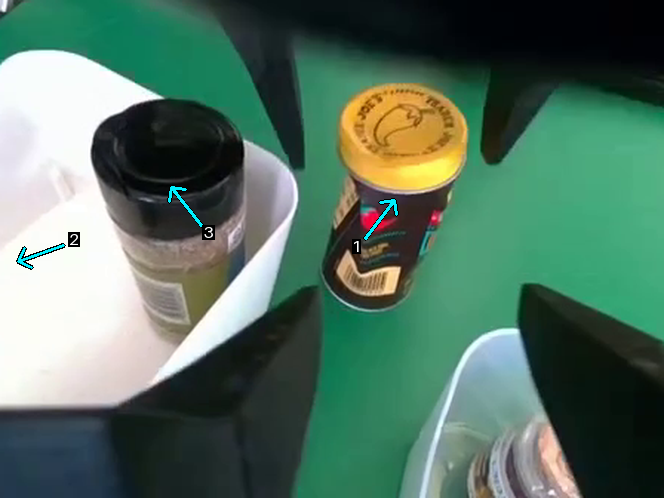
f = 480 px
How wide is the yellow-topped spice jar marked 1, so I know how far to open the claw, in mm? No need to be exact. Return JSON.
{"value_mm": 42}
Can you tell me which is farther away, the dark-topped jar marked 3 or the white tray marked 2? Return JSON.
{"value": "white tray"}
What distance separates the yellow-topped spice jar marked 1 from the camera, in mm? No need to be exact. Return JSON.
{"value_mm": 179}
